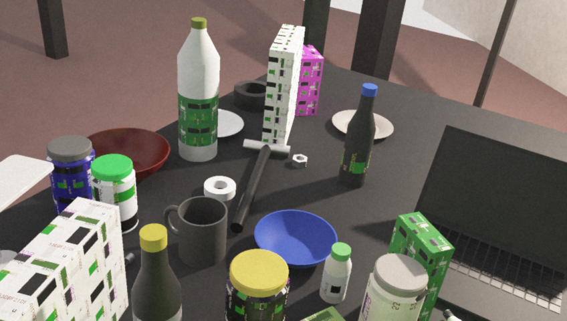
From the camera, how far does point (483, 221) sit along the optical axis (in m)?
0.959

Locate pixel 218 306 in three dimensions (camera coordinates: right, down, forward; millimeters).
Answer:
(-101, 228, 770)

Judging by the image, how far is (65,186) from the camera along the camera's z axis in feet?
2.837

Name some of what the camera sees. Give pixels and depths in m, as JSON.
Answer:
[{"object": "bottle", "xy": [359, 141], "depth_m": 1.025}, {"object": "jar", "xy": [70, 169], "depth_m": 0.849}]

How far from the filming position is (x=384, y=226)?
984mm

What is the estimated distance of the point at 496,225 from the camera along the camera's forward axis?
0.950 m

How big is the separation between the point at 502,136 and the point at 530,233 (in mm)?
519

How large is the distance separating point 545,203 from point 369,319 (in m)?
0.456

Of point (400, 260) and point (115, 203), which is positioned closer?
point (400, 260)

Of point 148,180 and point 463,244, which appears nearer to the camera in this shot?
point 463,244

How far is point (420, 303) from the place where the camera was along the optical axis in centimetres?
66.1

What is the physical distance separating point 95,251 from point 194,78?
488mm

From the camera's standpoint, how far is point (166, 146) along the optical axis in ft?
3.496

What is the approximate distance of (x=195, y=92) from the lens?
1.029m

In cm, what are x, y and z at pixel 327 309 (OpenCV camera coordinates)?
(6.4, 21.6, 71.5)

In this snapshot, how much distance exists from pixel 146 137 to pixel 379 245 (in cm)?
55.9

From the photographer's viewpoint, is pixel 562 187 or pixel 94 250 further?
pixel 562 187

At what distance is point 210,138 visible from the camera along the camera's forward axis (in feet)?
3.614
